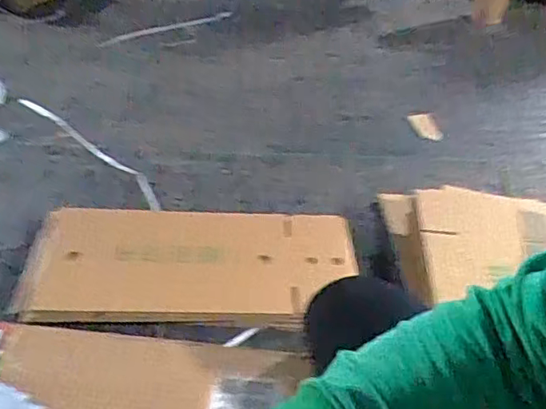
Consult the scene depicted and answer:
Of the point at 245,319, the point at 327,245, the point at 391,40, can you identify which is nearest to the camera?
the point at 245,319

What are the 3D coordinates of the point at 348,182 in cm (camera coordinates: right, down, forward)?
(18.2, -5.3, 134.8)

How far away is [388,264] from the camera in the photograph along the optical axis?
45.35 inches

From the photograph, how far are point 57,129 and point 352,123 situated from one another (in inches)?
31.47

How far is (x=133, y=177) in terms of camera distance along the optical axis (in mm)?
1211

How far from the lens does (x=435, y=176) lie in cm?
135.4

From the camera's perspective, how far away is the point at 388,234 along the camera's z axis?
1.154 metres

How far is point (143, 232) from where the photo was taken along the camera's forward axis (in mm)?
1017

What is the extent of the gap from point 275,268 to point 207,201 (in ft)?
0.979

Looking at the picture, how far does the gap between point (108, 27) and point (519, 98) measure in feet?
5.238

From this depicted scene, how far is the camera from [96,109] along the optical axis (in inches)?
59.60

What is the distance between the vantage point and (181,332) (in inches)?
37.73

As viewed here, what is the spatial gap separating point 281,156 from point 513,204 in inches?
20.45

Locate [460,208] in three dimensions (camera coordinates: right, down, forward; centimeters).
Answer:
(38.6, 0.7, 116.5)

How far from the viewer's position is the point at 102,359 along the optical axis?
2.072 feet

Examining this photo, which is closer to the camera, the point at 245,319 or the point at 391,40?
the point at 245,319

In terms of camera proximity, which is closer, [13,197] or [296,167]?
[13,197]

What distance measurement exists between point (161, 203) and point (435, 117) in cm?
88.7

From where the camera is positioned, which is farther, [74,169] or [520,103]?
[520,103]

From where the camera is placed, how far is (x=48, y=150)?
127.2cm

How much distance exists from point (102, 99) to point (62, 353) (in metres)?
1.051

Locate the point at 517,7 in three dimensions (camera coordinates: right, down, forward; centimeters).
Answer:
(94.1, -75.8, 217.8)

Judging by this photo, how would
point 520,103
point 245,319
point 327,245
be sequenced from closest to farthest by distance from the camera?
point 245,319 → point 327,245 → point 520,103
